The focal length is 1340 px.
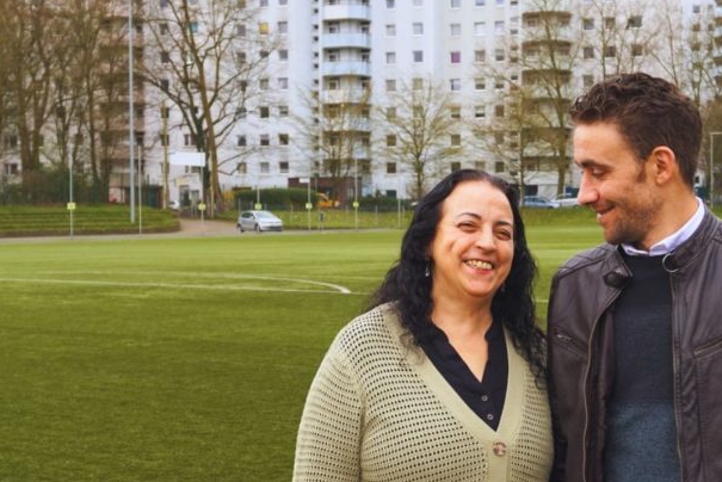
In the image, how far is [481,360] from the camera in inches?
114

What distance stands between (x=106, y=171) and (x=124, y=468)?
65.7 m

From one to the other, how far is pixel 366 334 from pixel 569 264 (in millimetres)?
457

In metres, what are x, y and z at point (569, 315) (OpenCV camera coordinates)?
(0.43, 0.15, 2.72)

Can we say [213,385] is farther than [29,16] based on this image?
No

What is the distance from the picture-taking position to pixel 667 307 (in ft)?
8.52

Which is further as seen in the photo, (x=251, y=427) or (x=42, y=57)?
(x=42, y=57)

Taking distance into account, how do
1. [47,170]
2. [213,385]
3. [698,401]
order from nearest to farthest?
[698,401], [213,385], [47,170]

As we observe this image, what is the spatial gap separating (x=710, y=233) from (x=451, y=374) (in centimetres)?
62

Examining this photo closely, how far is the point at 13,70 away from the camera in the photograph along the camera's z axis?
210 feet

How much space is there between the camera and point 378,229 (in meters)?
65.7

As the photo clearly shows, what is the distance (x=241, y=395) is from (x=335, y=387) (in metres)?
8.01

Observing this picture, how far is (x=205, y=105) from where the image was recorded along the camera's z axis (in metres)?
73.1

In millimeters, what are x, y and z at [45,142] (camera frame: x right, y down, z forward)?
(-18172, -5668, 77538)

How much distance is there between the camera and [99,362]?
12832mm

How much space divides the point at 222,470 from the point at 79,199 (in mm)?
58677

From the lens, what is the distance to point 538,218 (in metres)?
67.4

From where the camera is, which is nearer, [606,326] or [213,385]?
[606,326]

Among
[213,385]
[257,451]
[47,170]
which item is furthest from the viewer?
[47,170]

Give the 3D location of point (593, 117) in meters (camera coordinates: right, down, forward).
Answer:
(0.47, -0.25, 2.69)

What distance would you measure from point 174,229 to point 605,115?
2434 inches

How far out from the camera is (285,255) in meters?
35.1

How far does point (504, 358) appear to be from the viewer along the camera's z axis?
9.54 ft
